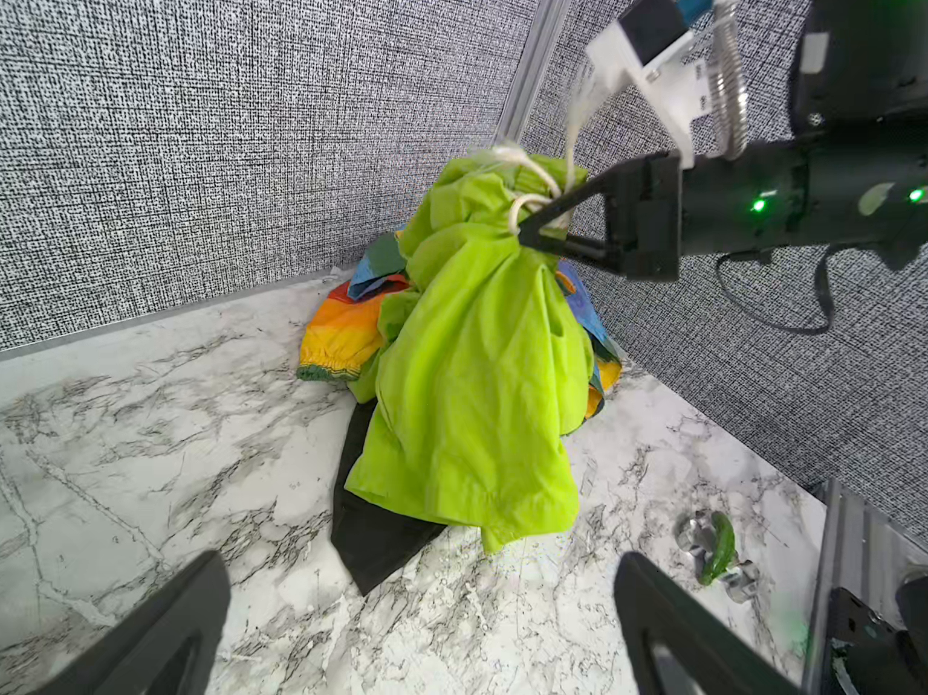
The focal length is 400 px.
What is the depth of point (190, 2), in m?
0.384
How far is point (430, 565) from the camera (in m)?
0.365
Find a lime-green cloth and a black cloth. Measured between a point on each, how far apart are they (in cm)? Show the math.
Lime-green cloth: pixel (478, 376), depth ≈ 28.5 cm
Black cloth: pixel (377, 537), depth ≈ 36.7 cm
Gap in the image plane ≈ 16.4 cm
Depth gap = 36.7 - 28.5 = 8.2 cm
Total distance = √(gap in the image plane² + depth gap²) = √(16.4² + 8.2²) = 18.3 cm
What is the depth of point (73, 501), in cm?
32.9
